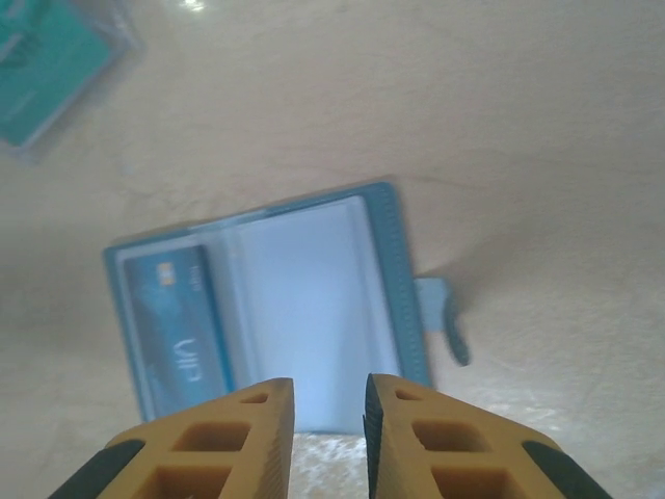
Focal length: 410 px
The direct distance between the blue credit card at pixel (178, 313) and the spot at (131, 32) works out to 14.4 cm.
Of the blue credit card at pixel (178, 313) and the spot at (402, 49), the shallower in depth is the spot at (402, 49).
Checking the spot at (624, 344) against the spot at (131, 32), the one with less depth is the spot at (624, 344).
The range from the camera to the spot at (222, 289) is 19.4 cm.
Straight-line distance, the spot at (402, 49) to the spot at (121, 127): 15.0 cm.
The actual distance between the spot at (196, 333) and the spot at (102, 48) is close to 14.7 cm.
The spot at (624, 344) and the spot at (222, 289) are 16.3 cm apart.
